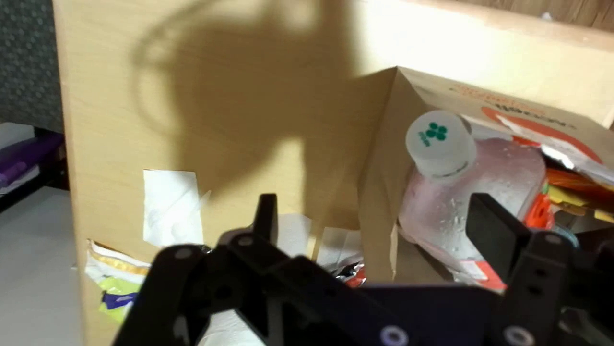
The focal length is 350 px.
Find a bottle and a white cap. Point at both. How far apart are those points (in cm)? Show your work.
Bottle: at (466, 166), depth ≈ 18.5 cm
White cap: at (440, 143), depth ≈ 18.3 cm
Offset in the image plane ≈ 1.9 cm
Depth offset = 18.5 − 18.3 = 0.2 cm
Total distance = √(offset in the image plane² + depth offset²) = √(1.9² + 0.2²) = 1.9 cm
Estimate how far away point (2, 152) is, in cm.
134.5
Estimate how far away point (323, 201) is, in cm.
63.0
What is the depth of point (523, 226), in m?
0.127
